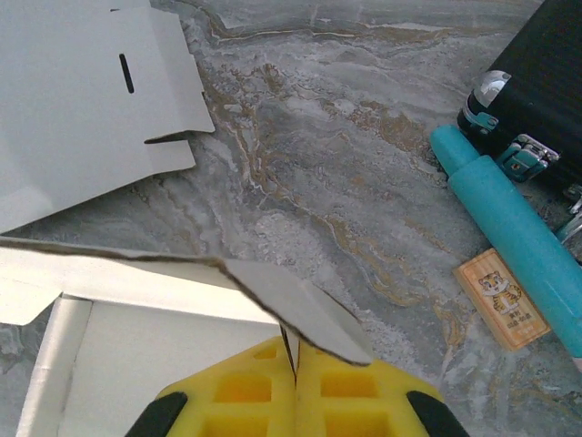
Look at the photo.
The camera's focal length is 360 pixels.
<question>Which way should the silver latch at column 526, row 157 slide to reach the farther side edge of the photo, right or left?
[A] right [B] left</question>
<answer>[B] left</answer>
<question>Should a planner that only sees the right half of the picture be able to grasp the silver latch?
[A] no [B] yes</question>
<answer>[B] yes</answer>
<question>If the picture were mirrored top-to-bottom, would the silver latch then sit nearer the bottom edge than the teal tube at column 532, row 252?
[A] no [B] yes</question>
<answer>[B] yes</answer>
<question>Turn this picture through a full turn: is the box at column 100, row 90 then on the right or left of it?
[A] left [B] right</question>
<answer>[A] left</answer>
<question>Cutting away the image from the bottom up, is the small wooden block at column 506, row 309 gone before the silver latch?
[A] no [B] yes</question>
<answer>[B] yes</answer>
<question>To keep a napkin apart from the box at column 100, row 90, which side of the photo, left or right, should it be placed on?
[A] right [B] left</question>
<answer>[A] right</answer>
